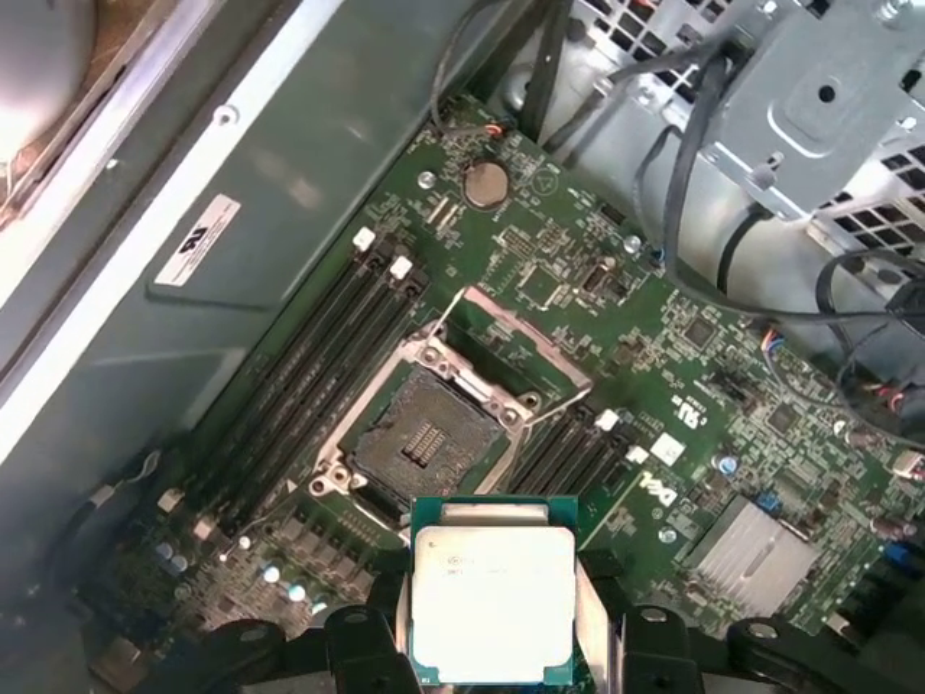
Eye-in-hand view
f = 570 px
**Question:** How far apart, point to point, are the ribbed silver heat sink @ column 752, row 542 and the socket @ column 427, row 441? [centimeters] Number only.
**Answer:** 16.2

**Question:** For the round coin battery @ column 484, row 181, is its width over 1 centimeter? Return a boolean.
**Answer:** true

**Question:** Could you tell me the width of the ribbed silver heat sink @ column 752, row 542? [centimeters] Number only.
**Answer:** 4.8

